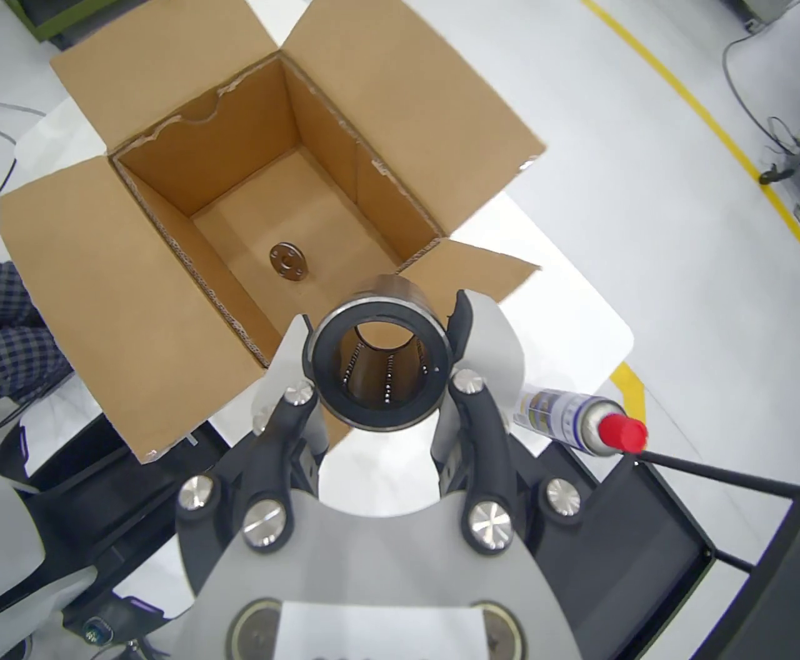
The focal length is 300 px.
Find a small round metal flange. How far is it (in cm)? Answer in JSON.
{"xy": [289, 262], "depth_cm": 43.6}
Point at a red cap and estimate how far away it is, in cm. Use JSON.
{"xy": [624, 434], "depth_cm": 27.1}
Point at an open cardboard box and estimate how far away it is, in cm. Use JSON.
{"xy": [70, 252], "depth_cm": 26.5}
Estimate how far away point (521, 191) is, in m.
1.22
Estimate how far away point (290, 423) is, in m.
0.08
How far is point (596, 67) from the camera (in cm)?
138.2
